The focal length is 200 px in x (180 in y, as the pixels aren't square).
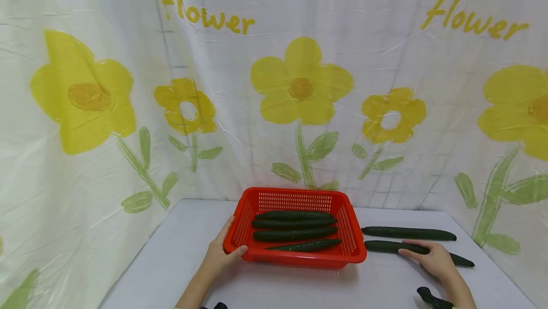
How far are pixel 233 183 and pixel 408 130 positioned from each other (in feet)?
1.96

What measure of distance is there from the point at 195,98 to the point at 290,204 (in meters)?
0.47

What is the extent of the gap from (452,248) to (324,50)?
71.8cm

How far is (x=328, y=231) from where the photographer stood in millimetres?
624

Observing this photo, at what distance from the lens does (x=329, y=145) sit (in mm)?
632

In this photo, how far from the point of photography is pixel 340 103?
21.96 inches

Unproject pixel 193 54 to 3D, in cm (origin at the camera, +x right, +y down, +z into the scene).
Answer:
(-21.0, -27.7, 50.7)

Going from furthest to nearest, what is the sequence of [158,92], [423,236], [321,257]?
[423,236] > [158,92] > [321,257]

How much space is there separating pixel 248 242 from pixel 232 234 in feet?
0.32

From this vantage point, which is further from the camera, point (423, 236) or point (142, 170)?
point (423, 236)

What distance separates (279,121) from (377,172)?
0.37m

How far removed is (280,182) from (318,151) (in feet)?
0.61

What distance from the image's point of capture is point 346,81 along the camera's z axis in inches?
20.71

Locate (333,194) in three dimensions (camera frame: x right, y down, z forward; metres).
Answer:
(0.186, 0.144, 0.664)

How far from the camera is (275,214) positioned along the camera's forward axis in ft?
2.25

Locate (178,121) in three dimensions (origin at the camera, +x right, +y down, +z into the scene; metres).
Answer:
(-0.293, -0.111, 0.603)

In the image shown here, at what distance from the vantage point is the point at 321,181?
2.332 feet

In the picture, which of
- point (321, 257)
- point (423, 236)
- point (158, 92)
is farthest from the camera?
point (423, 236)

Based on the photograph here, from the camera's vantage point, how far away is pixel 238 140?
63.9 cm

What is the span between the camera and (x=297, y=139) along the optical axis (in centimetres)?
62.2

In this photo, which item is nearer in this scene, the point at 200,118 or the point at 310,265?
the point at 310,265

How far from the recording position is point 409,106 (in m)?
0.56

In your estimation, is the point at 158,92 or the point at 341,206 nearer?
the point at 158,92
